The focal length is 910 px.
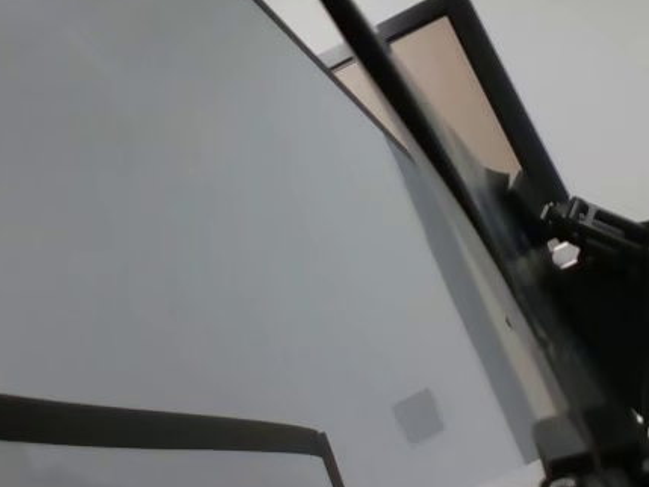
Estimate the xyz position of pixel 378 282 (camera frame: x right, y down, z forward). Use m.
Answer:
(0.047, 0.033, 0.780)

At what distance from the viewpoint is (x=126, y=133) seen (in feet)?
1.47

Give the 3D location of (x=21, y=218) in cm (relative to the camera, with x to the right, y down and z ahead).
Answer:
(-11.0, -0.9, 34.1)

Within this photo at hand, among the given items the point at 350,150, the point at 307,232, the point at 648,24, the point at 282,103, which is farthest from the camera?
the point at 648,24

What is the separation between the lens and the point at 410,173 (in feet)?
3.86

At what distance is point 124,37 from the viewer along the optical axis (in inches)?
19.34

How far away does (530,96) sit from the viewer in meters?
1.72

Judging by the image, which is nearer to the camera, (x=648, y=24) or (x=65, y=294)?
(x=65, y=294)

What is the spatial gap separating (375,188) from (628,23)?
97.7 centimetres

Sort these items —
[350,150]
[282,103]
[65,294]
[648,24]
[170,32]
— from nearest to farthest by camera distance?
[65,294] < [170,32] < [282,103] < [350,150] < [648,24]

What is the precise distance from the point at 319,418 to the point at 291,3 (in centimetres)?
154.7

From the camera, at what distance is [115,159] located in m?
0.43

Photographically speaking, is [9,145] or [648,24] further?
[648,24]

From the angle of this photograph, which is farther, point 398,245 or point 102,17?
point 398,245

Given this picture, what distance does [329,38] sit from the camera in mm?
1893

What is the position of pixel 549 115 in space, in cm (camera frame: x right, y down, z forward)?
(42.3, -24.0, 169.8)

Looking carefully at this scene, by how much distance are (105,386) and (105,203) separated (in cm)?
9.6

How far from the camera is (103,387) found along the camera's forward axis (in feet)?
1.10

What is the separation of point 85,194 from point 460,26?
1.48m

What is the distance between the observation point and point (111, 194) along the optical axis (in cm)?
40.9

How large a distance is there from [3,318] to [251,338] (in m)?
0.18

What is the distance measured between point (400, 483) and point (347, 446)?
8.5cm

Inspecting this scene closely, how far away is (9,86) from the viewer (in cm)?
37.0
